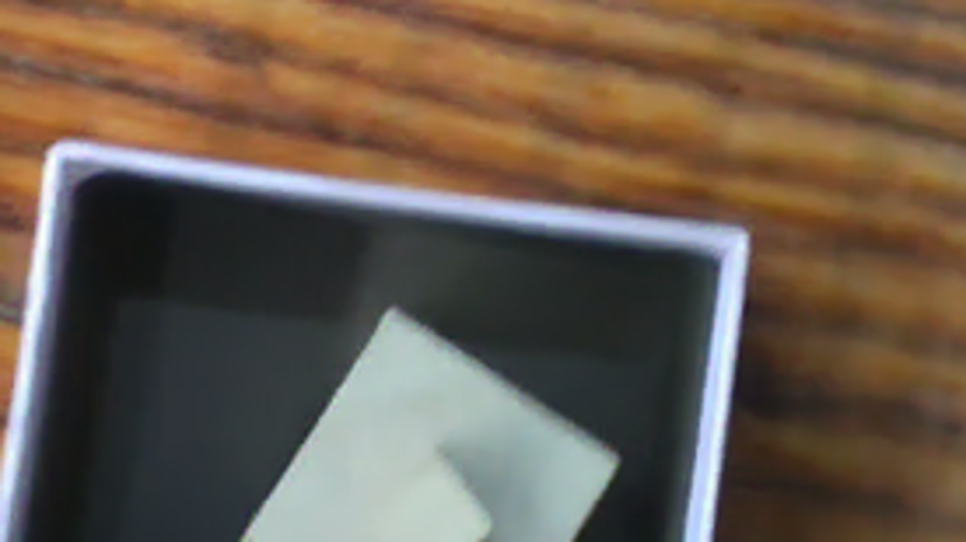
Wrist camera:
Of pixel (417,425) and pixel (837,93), pixel (417,425) is higher.
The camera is 397mm above the table.
